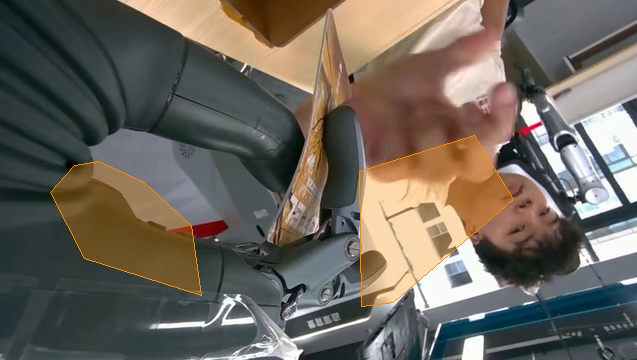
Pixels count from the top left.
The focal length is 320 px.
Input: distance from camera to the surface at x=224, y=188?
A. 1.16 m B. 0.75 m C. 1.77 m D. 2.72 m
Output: A.
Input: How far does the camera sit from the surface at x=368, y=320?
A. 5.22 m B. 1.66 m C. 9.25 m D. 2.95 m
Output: A.
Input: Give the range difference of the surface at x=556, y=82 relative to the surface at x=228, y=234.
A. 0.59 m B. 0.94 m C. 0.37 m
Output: B.
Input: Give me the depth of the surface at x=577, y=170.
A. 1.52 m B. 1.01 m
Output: A.
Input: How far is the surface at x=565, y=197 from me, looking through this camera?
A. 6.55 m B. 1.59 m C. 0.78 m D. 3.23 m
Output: B.
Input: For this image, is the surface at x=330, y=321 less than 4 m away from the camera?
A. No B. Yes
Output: A.
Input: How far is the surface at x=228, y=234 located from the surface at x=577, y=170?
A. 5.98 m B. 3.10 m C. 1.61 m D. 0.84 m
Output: C.
